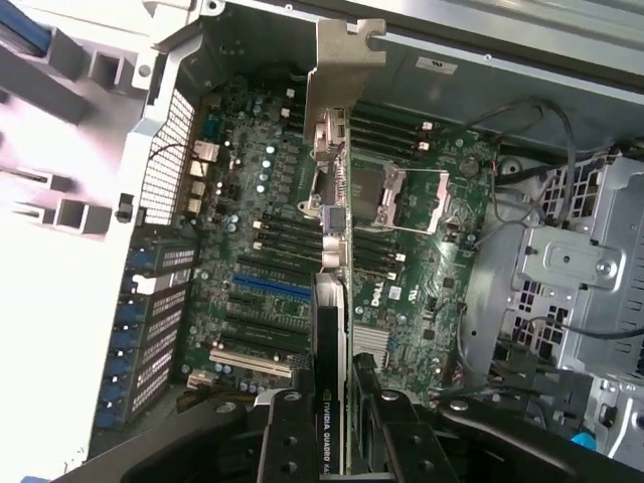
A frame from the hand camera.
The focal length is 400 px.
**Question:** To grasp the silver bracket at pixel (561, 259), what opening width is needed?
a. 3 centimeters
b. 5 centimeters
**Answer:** b

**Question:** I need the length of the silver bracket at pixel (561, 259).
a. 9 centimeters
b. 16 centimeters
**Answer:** a

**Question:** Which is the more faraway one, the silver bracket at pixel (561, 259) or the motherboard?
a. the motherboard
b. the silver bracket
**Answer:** a

